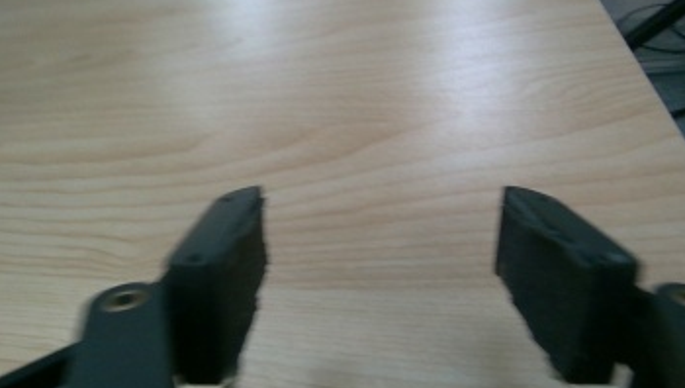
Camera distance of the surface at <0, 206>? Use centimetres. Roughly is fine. 20
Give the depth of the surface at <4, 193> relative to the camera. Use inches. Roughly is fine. 8
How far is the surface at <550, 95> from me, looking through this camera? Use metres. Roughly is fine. 0.19
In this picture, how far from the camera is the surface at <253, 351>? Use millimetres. 132
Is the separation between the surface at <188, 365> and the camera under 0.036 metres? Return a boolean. false
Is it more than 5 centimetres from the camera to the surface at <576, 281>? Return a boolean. true
